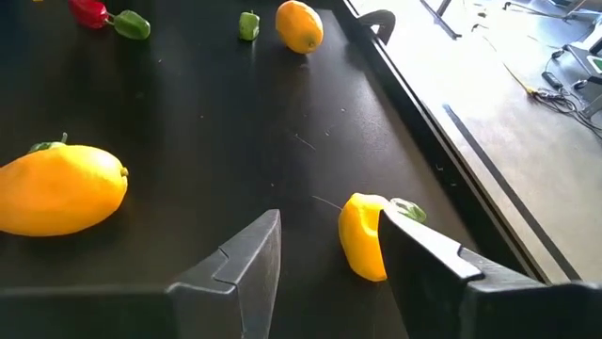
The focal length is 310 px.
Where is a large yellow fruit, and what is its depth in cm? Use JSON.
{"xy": [63, 183], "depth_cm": 18.5}
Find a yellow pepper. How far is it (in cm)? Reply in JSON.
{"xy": [358, 217], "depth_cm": 23.3}
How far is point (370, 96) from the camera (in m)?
0.409
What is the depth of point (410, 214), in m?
0.270
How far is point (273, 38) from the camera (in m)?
0.440
